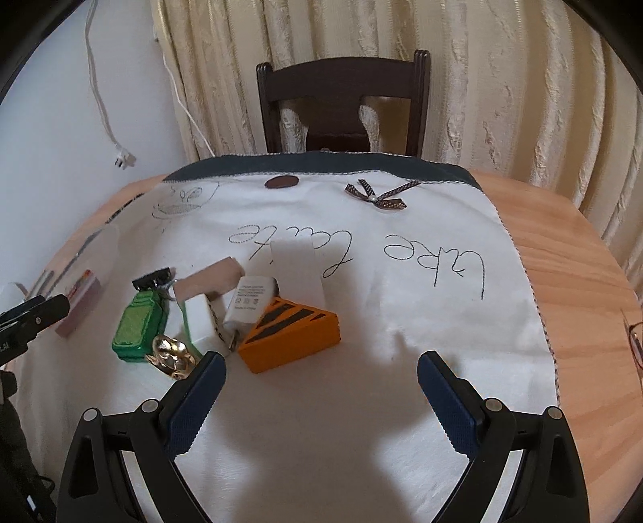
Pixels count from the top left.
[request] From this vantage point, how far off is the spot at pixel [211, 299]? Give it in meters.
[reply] 0.186 meters
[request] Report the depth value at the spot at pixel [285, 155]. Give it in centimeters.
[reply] 40.0 centimeters
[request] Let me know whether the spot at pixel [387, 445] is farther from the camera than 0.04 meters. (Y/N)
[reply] Y
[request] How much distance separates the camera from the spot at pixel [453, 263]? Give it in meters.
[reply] 0.193 meters
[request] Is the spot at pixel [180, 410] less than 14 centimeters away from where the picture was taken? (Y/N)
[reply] Y
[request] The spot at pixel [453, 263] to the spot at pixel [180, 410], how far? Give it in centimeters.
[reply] 21.3 centimeters
